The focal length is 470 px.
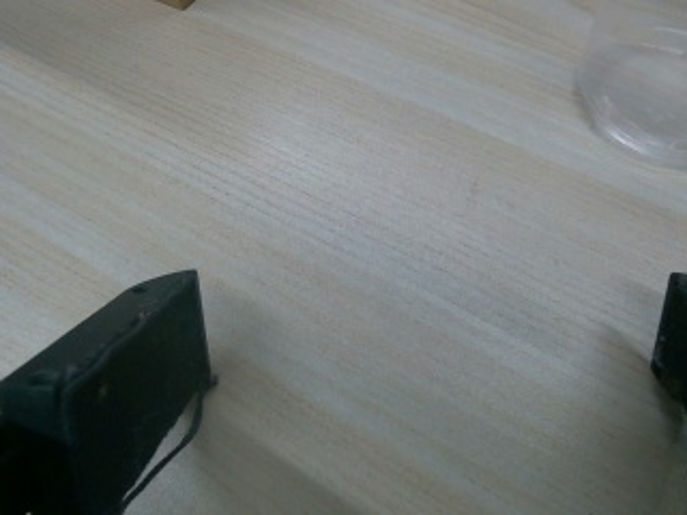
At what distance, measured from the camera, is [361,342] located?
100mm

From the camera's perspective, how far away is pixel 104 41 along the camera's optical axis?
0.495 feet

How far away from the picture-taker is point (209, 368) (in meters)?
0.10

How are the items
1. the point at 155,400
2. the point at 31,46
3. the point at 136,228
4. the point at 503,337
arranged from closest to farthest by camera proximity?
1. the point at 155,400
2. the point at 503,337
3. the point at 136,228
4. the point at 31,46

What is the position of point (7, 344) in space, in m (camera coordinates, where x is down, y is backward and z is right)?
(0.019, -0.107, -0.072)

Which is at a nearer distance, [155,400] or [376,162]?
[155,400]

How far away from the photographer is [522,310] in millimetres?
100

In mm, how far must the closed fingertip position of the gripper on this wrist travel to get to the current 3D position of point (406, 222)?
16

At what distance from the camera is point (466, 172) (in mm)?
118

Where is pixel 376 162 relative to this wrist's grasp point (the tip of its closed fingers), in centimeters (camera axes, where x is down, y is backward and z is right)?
(-3.1, -1.1, -1.1)

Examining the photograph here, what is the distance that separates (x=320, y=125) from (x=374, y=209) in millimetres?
31

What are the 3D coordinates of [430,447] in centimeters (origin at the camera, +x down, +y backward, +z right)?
(3.7, -8.9, 1.7)

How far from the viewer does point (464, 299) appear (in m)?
0.10

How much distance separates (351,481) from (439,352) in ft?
0.10

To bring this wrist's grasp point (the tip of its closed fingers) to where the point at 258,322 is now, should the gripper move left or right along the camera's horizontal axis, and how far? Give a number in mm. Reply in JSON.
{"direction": "left", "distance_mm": 38}

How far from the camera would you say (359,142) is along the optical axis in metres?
0.12

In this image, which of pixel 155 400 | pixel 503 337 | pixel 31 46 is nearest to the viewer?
pixel 155 400

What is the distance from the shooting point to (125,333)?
0.07 meters

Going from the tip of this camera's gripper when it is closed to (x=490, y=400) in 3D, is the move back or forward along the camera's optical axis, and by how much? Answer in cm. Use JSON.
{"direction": "back", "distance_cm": 1.9}

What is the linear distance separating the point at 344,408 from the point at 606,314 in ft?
0.20

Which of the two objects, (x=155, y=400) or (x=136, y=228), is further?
(x=136, y=228)

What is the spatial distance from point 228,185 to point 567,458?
3.88 inches

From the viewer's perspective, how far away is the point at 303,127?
0.423ft

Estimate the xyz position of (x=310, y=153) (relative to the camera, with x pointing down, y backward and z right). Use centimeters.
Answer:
(-2.7, -12.5, -0.8)

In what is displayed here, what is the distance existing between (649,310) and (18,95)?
0.580ft
